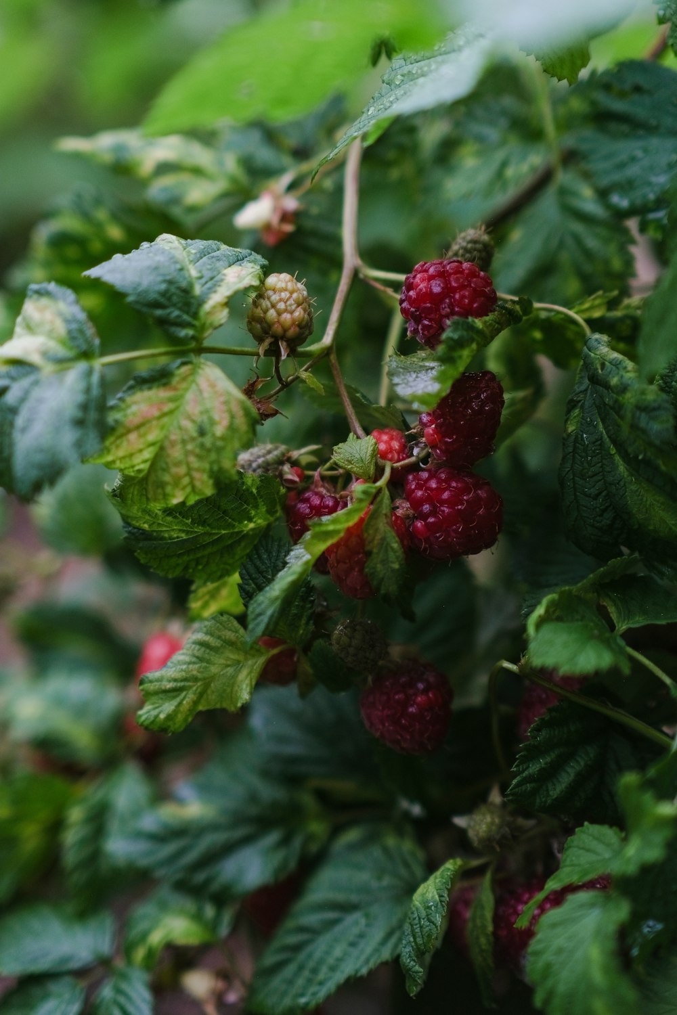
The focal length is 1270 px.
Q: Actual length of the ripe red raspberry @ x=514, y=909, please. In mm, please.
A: 24mm
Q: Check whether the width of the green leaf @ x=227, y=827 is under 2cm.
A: No
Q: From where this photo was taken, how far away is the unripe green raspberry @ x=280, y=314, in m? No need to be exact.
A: 0.21m
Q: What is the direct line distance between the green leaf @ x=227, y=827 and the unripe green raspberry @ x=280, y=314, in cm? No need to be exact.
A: 13cm
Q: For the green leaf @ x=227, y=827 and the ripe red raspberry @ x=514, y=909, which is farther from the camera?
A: The green leaf
